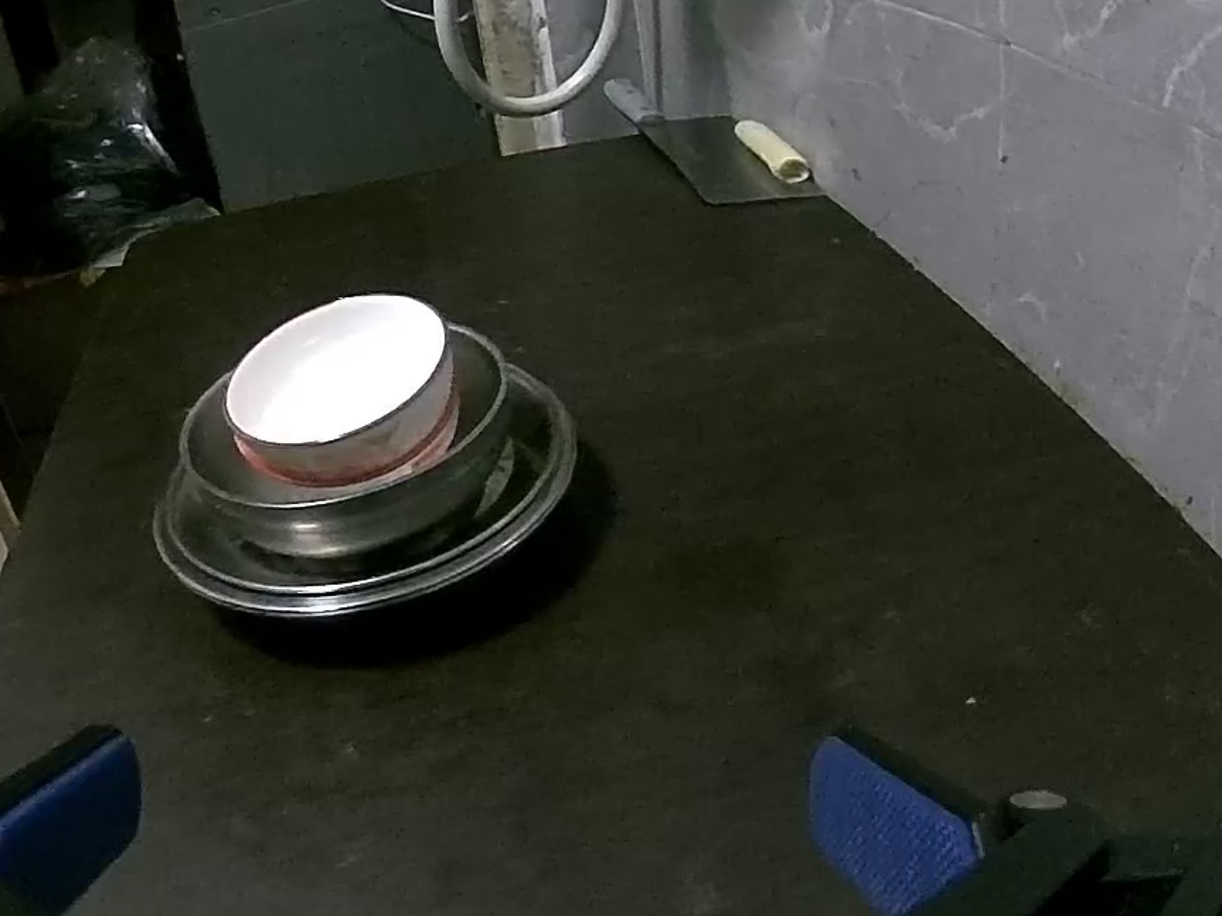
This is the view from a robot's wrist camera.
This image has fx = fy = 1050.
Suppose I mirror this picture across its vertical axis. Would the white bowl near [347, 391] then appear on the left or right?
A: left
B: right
B
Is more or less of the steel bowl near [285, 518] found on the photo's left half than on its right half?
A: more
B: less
A
